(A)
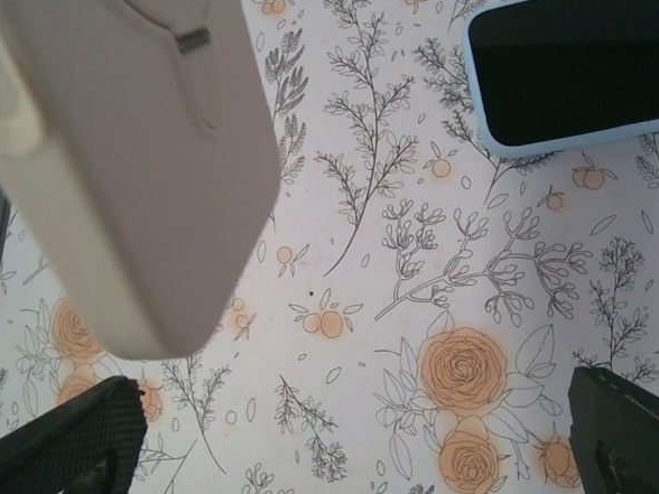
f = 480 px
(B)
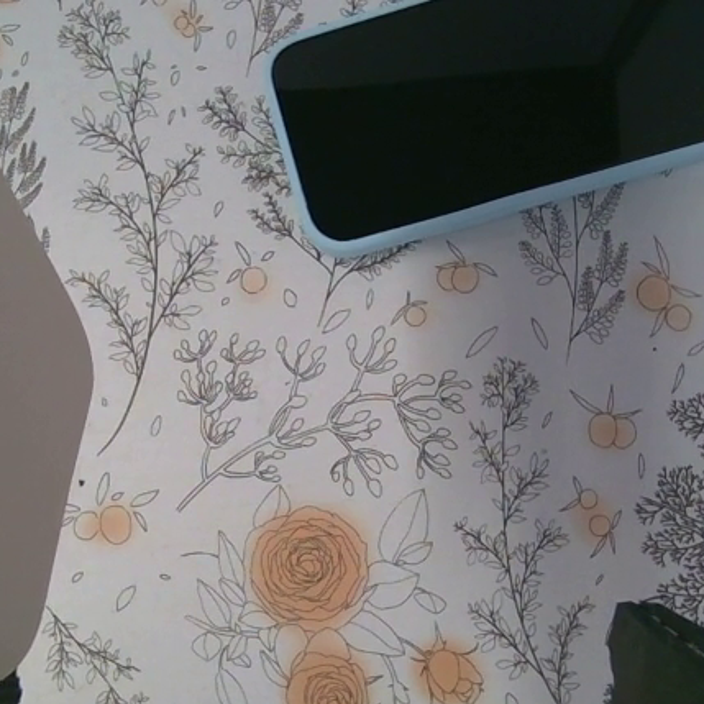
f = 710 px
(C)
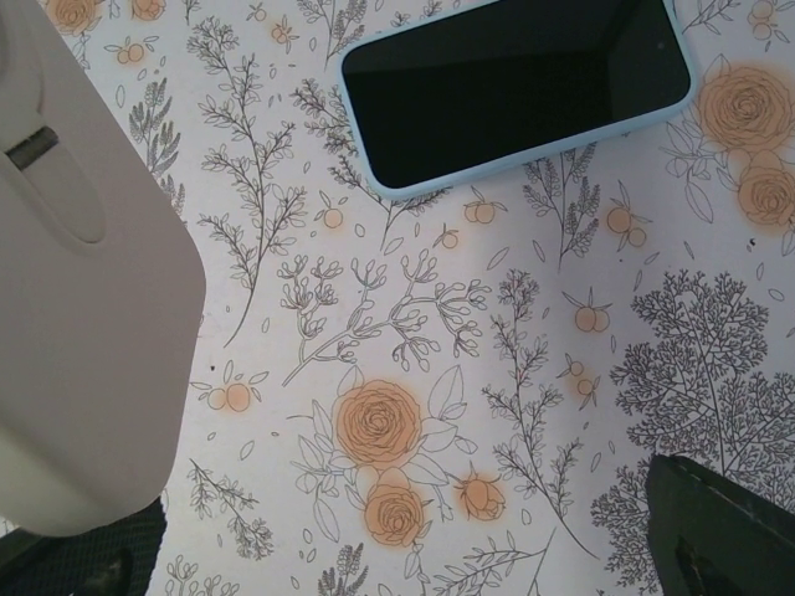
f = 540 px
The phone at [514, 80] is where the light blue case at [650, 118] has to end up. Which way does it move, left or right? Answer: left
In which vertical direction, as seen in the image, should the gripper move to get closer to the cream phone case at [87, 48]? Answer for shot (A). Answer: up
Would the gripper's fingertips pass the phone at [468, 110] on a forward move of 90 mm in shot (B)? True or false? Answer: false
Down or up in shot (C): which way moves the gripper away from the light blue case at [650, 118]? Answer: down
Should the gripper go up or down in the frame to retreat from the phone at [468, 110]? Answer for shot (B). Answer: down
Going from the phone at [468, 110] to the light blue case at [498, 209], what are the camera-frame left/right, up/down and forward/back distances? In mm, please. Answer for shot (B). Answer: 9 mm to the right, 32 mm down, 1 mm back
